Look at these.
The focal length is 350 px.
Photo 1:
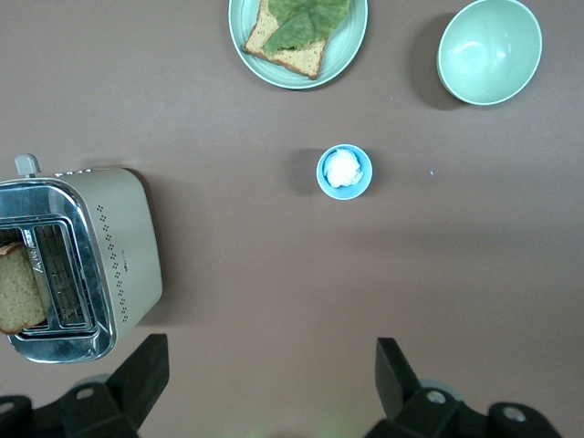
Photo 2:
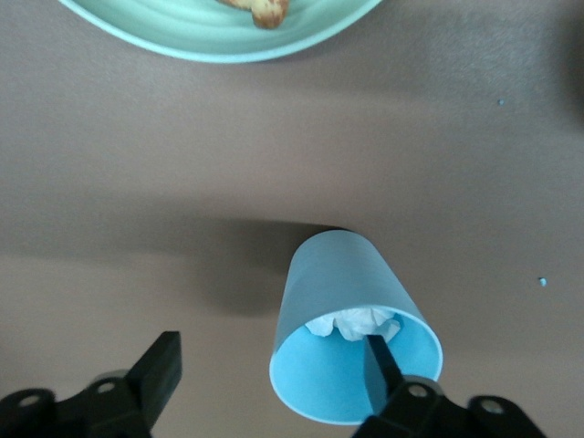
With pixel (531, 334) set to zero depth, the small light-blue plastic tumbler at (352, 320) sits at -69 mm.
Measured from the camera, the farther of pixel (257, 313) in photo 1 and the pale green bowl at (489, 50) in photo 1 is pixel (257, 313) in photo 1.
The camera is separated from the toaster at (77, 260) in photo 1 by 446 mm.
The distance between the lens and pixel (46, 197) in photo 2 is 203 mm.
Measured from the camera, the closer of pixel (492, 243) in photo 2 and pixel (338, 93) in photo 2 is pixel (338, 93) in photo 2.
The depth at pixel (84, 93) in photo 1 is 565 mm.
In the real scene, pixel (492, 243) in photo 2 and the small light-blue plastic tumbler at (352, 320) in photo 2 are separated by 109 mm, point to point.
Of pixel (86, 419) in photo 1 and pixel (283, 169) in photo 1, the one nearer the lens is pixel (86, 419) in photo 1.
